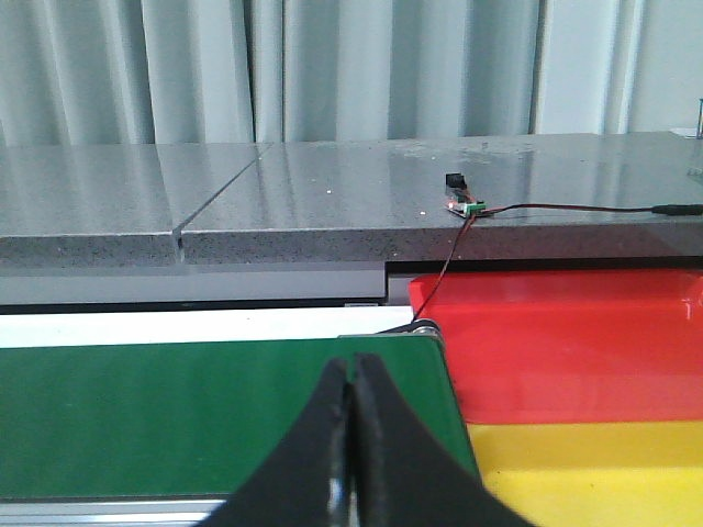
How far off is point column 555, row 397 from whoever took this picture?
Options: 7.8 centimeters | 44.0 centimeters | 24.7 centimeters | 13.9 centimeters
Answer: 44.0 centimeters
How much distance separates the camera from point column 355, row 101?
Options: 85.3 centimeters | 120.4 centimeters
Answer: 120.4 centimeters
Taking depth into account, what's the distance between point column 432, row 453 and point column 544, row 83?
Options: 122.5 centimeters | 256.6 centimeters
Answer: 122.5 centimeters
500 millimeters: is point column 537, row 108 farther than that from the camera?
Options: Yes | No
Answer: Yes
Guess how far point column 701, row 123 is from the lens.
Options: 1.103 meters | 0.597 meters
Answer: 1.103 meters
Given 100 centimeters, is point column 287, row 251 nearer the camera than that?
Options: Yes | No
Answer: Yes
